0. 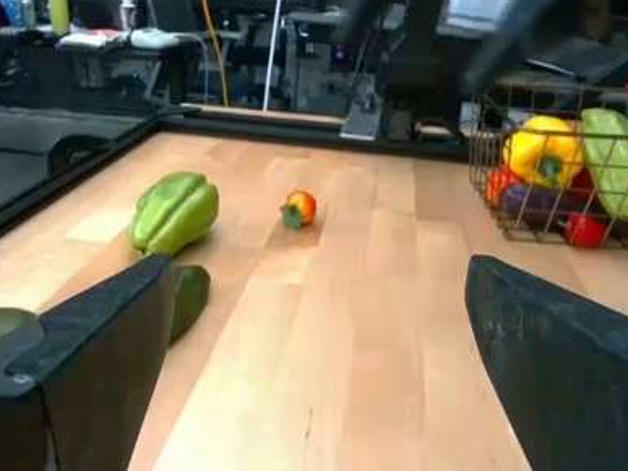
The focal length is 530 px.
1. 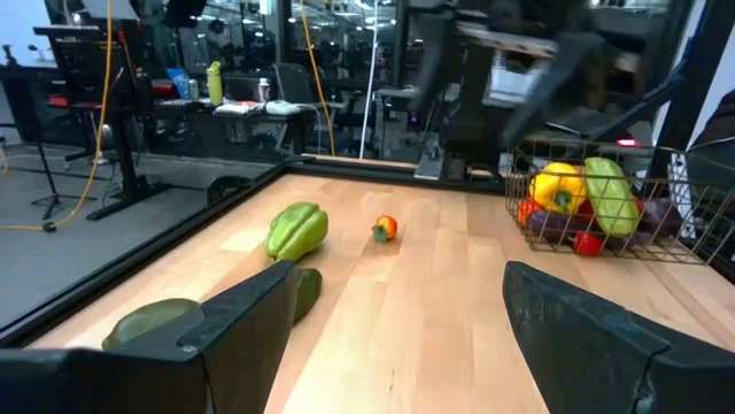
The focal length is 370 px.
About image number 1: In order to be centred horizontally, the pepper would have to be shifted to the left.
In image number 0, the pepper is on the right.
